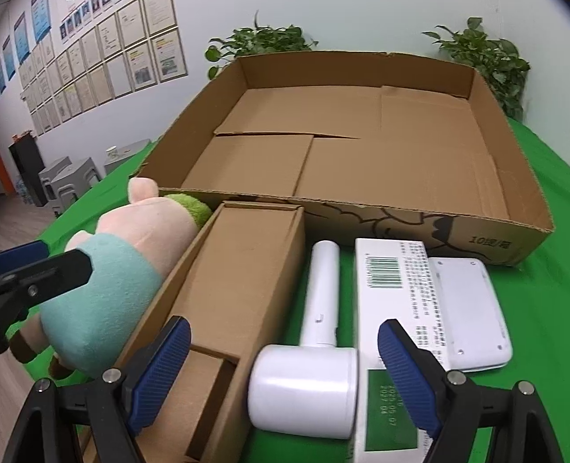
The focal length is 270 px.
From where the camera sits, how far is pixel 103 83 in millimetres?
1473

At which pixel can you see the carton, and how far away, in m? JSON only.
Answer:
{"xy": [233, 301], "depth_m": 0.157}

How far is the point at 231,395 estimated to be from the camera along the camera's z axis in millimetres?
114

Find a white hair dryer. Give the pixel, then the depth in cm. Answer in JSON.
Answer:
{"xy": [312, 363], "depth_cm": 12.6}

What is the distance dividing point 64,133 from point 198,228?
2913mm

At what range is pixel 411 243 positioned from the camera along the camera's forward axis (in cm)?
20.3

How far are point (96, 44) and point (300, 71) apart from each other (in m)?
1.94

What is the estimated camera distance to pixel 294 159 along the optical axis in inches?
12.64

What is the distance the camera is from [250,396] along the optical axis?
0.12m

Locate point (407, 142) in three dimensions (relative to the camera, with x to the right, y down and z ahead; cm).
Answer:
(16.7, -12.3, 33.2)

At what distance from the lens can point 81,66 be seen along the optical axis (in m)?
1.40

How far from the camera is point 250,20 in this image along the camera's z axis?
103.9 centimetres

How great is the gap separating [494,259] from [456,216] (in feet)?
0.27

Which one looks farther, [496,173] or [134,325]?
[496,173]

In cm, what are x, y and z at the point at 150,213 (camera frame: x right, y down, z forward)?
(-9.5, -1.4, 17.5)

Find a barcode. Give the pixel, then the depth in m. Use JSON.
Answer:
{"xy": [385, 273], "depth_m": 0.183}

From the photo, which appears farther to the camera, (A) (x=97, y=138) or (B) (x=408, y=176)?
(A) (x=97, y=138)

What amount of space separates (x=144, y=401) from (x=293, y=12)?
1.40 meters

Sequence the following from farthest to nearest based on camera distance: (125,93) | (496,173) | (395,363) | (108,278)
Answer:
(125,93)
(496,173)
(108,278)
(395,363)

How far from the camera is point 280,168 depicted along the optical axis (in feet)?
1.01
